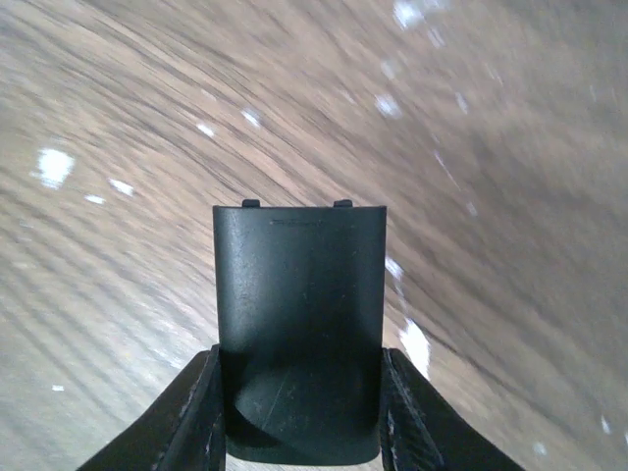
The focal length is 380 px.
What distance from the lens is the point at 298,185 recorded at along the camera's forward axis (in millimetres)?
174

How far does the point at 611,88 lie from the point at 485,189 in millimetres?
63

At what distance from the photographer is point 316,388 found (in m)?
0.086

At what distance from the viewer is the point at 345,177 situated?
0.559 ft

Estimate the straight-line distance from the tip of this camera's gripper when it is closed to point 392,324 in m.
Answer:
0.074

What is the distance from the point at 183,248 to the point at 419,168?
0.379ft

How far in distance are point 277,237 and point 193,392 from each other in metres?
0.035

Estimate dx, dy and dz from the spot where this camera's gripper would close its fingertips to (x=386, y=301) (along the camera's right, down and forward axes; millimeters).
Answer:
(30, -6, 68)

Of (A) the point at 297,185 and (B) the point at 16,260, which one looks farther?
(B) the point at 16,260

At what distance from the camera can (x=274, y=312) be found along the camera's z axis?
0.084 meters

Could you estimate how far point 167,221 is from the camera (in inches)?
7.34

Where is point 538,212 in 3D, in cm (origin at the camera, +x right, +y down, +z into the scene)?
(9.1, -0.9, 15.3)

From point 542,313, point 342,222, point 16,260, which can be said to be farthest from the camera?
point 16,260

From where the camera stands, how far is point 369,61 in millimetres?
172

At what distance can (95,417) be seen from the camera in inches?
7.35

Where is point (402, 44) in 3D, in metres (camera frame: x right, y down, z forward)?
(0.040, -0.085, 0.170)

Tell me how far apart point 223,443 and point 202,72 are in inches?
6.56

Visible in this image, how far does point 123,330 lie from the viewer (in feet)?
0.614

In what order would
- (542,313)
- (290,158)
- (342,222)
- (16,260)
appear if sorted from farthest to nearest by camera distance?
(16,260)
(290,158)
(542,313)
(342,222)

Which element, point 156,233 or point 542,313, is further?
point 156,233

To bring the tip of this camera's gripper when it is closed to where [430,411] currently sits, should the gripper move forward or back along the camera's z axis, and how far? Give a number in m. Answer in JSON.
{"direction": "back", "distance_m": 0.029}

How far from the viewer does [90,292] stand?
19.2 cm

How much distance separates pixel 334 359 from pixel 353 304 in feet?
0.043

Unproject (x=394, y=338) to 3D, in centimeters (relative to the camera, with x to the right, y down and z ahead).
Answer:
(3.5, 4.3, 16.1)

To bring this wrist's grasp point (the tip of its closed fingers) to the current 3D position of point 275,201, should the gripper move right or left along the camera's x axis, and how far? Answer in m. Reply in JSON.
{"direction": "left", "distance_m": 0.019}

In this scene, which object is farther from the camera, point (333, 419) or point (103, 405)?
point (103, 405)

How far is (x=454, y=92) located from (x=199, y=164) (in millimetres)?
121
